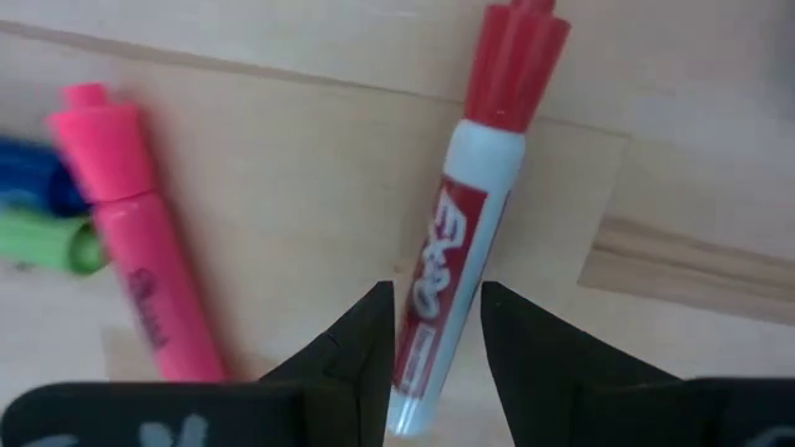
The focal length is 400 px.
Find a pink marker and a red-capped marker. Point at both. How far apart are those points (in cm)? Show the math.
Pink marker: pixel (97, 128), depth ≈ 10.0 cm
Red-capped marker: pixel (523, 35), depth ≈ 8.1 cm
Gap in the image plane ≈ 10.2 cm
Depth gap = 10.0 - 8.1 = 1.9 cm
Straight-line distance = √(gap in the image plane² + depth gap²) = √(10.2² + 1.9²) = 10.4 cm
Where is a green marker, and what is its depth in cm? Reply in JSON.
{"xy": [45, 241], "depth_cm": 11.5}
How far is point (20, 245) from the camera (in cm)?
11.7
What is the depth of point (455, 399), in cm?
13.8
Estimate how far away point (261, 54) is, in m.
0.103
